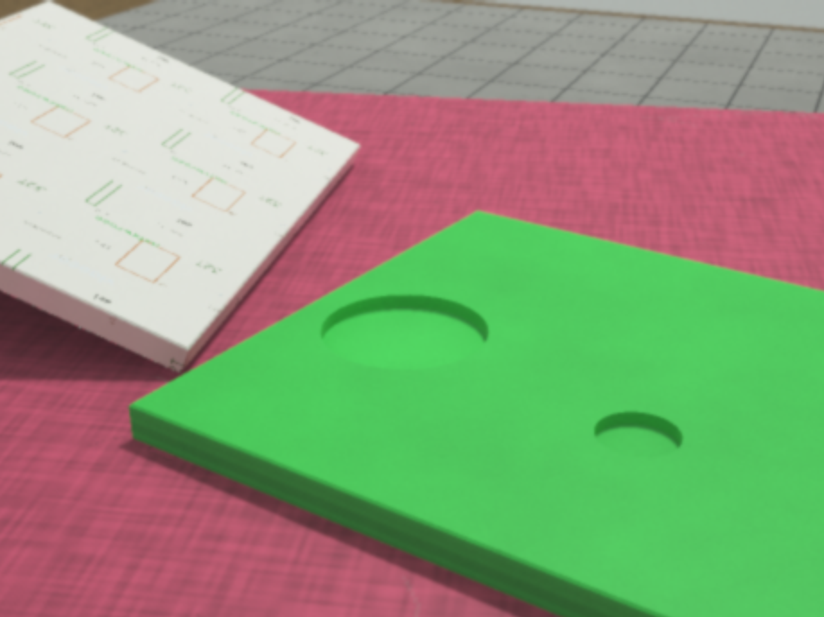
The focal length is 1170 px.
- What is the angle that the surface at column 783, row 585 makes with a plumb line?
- ~90°.
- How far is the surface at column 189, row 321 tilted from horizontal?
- ~22°.
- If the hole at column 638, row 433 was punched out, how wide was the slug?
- ~1.8 centimeters.
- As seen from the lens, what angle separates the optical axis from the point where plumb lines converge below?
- ~65°.
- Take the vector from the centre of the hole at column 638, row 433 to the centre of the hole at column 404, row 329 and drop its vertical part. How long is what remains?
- ~6.7 centimeters.
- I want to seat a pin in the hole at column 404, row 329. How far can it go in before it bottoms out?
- ~0.4 centimeters.
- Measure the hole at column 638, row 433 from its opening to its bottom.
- ~0.3 centimeters.
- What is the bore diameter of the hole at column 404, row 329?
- ~4.0 centimeters.
